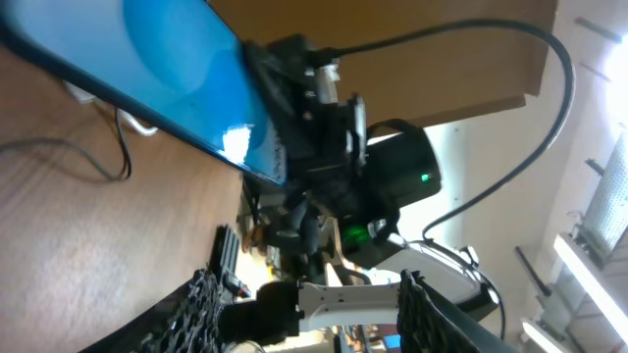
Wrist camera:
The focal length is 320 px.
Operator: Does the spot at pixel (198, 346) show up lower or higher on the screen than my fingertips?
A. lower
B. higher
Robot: A
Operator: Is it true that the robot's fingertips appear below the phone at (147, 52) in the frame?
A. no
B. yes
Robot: B
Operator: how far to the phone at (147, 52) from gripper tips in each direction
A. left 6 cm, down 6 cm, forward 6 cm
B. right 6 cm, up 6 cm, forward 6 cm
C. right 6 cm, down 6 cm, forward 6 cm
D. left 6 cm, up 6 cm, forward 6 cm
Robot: D
